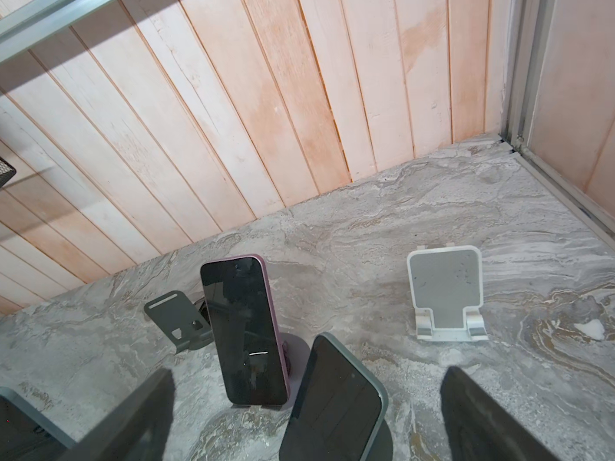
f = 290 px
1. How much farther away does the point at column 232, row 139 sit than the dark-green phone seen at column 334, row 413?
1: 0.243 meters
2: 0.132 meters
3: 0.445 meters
1: 0.243 meters
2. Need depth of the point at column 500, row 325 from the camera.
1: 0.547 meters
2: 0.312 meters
2: 0.312 meters
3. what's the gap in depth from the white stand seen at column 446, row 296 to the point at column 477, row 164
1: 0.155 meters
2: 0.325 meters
1: 0.155 meters
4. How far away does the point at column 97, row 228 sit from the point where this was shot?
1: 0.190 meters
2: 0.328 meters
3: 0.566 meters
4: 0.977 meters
3: 0.566 meters
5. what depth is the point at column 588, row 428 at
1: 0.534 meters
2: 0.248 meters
2: 0.248 meters
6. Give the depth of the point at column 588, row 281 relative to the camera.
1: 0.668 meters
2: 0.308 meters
2: 0.308 meters
